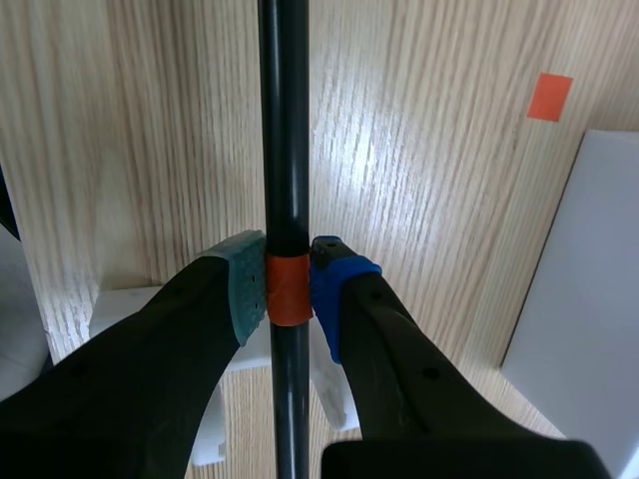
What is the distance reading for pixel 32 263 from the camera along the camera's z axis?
0.129 meters

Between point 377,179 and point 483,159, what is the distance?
52 millimetres

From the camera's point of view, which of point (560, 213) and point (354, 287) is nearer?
point (354, 287)

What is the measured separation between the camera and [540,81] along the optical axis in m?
0.165

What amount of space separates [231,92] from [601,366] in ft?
0.673

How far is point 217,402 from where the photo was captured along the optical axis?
0.374 ft

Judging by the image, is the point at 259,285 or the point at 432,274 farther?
the point at 432,274

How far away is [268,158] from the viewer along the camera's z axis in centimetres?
10.3

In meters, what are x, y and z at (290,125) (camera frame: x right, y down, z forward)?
(-0.009, -0.028, 0.098)

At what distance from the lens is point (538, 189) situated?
0.192m

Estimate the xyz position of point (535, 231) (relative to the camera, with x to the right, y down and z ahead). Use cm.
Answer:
(11.1, -0.3, 20.5)

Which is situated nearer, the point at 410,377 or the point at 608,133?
the point at 410,377

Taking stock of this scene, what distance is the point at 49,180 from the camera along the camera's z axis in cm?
12.0

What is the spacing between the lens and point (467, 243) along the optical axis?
19.2cm

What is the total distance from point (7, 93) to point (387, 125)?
0.396ft

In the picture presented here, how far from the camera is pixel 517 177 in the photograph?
7.26 inches

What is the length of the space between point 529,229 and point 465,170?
60 millimetres

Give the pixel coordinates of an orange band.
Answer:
[289,290]
